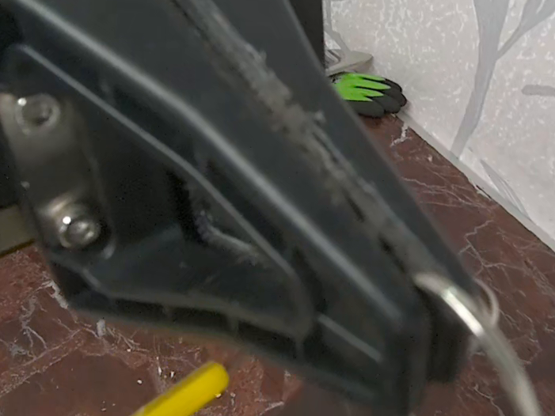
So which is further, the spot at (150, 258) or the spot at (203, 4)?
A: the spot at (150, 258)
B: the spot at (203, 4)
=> A
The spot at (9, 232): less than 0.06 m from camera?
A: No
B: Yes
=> A
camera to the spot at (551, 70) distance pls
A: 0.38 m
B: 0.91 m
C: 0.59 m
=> C
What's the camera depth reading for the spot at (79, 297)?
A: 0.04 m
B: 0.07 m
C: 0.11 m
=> C
